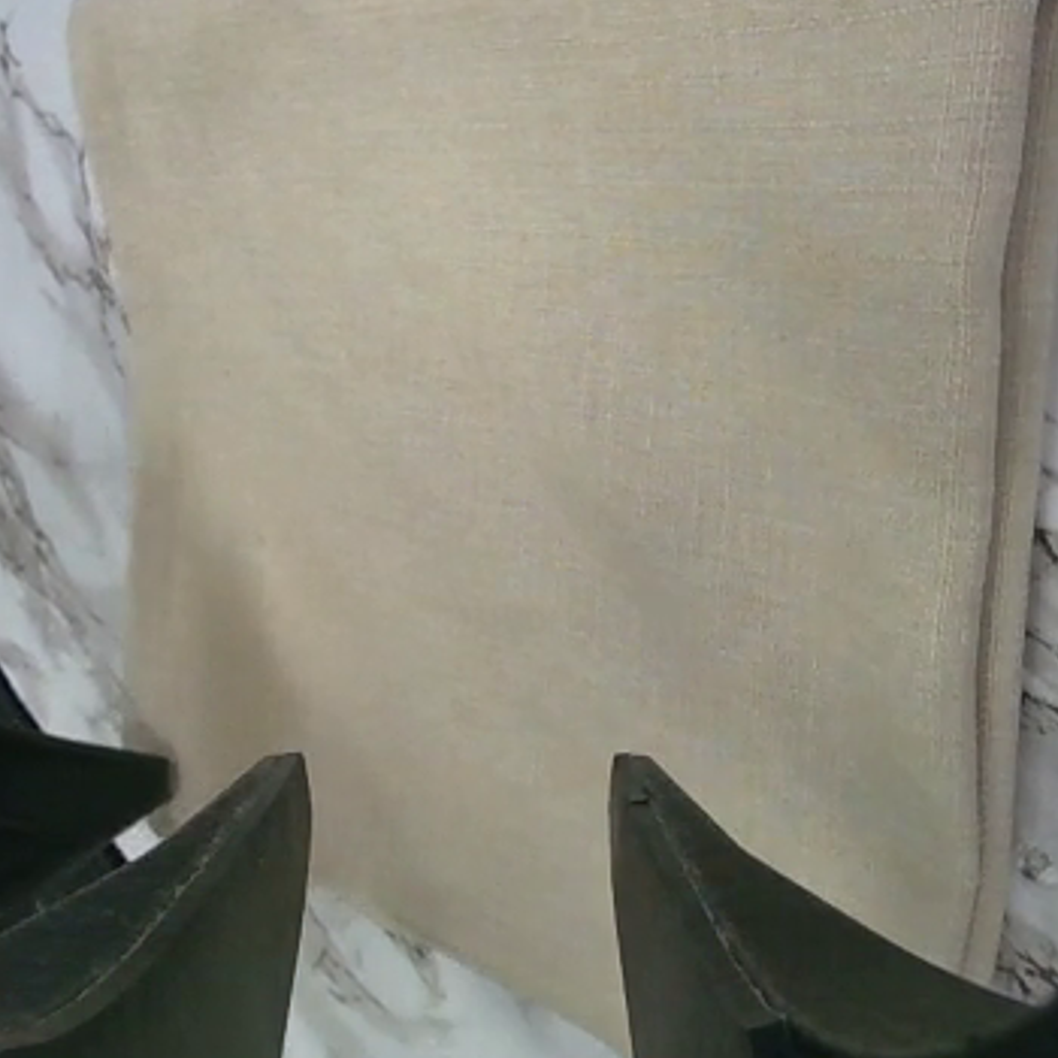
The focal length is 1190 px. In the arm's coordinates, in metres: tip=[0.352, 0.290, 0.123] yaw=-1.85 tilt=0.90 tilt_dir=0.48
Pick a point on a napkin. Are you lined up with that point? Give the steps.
Napkin: at (557, 349)
Spot straight below the gripper: (830, 615)
Gap right in the picture ≈ -0.065 m
Gap up in the picture ≈ 0.048 m
Picture right, in the arm's axes = (cos(yaw), sin(yaw)) = (cos(-1.85), sin(-1.85)) = (-0.276, -0.961)
Picture up, in the arm's axes = (-sin(yaw), cos(yaw)) = (0.961, -0.276)
Move = gap right × picture right + gap up × picture up = -0.065 × (-0.276, -0.961) + 0.048 × (0.961, -0.276) = (0.064, 0.049) m
New position = tip + move = (0.352, 0.290) + (0.064, 0.049) = (0.416, 0.339) m
Length of the move = √(0.064² + 0.049²) = 0.081 m
Lined up (within 0.02 m)? 0.081 ≥ 0.02, so no
